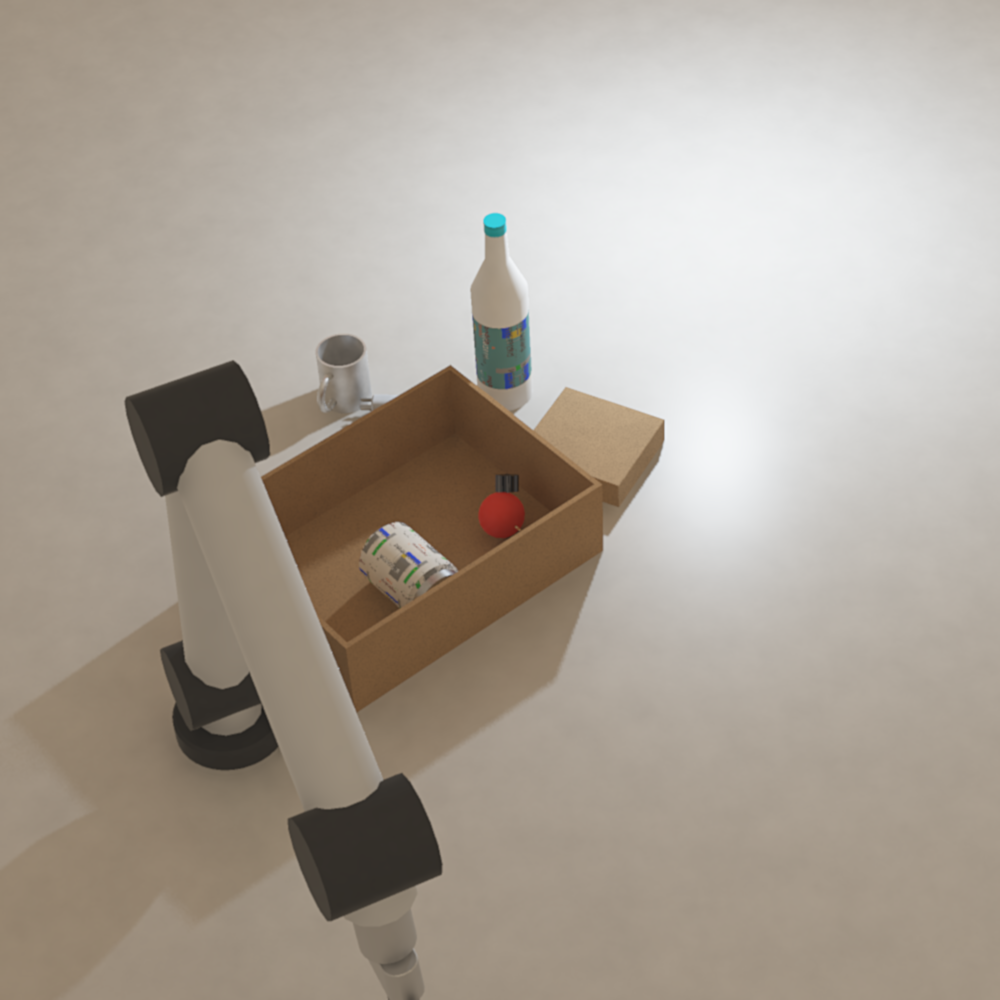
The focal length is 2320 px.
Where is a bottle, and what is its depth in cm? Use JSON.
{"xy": [501, 321], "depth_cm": 304.4}
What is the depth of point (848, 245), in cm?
336.9
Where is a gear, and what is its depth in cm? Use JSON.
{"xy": [507, 483], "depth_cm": 295.9}
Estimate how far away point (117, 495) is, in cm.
308.0
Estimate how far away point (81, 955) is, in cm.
257.9
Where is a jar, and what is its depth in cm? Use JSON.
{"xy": [402, 563], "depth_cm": 285.8}
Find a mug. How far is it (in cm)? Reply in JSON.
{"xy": [342, 373], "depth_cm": 311.8}
